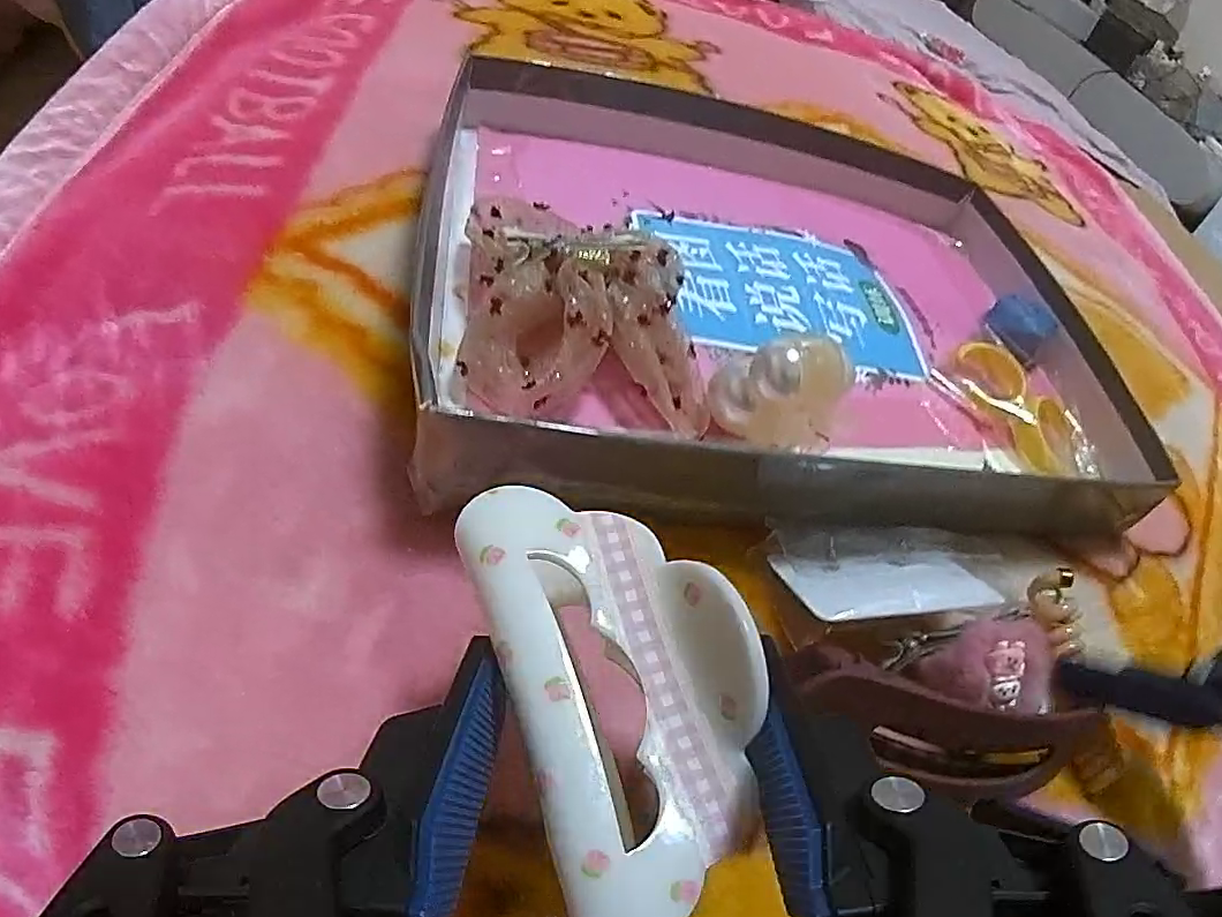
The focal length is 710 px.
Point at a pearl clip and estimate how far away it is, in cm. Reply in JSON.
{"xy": [785, 388], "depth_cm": 19.2}
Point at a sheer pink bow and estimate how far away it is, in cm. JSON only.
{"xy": [555, 307], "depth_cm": 19.6}
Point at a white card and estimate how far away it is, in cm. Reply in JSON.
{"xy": [883, 578], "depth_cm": 19.4}
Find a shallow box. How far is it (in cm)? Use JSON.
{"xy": [906, 474], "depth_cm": 18.6}
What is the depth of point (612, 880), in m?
0.088
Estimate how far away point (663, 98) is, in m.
0.312
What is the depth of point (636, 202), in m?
0.295
